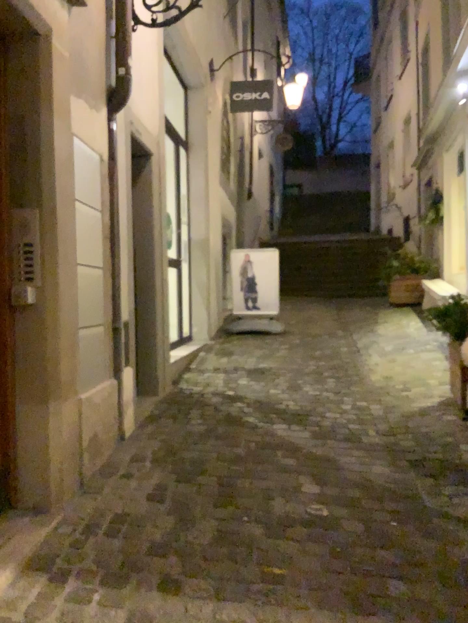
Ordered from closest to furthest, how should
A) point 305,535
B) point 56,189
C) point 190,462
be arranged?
point 305,535, point 56,189, point 190,462

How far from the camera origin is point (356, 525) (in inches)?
89.5

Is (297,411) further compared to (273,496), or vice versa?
(297,411)

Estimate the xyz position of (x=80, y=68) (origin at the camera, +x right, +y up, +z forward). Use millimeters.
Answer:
(-782, 1214, 2682)

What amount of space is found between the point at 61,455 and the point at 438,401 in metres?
2.77

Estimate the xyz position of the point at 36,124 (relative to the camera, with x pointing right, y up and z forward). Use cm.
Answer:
(-86, 80, 230)

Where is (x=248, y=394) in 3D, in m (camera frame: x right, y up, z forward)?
(0.13, -0.72, 4.19)

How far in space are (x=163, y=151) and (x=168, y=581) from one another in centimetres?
371

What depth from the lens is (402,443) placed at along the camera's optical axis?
3184 millimetres

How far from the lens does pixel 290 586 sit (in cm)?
187

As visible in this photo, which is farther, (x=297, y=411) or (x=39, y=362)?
(x=297, y=411)

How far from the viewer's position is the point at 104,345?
296cm

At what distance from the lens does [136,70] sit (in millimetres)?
3418

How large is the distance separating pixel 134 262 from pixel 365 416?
1989 mm

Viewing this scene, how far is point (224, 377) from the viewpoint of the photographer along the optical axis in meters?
4.69

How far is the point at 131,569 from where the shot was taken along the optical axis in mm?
1941

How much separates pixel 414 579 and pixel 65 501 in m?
1.50

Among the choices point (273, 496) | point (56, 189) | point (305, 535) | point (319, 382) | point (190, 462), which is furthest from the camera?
point (319, 382)

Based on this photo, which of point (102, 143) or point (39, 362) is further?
point (102, 143)

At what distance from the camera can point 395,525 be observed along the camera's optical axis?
7.50 ft

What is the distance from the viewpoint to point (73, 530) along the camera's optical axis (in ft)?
7.19

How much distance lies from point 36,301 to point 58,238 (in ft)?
0.99

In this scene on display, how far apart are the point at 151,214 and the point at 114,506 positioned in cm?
248
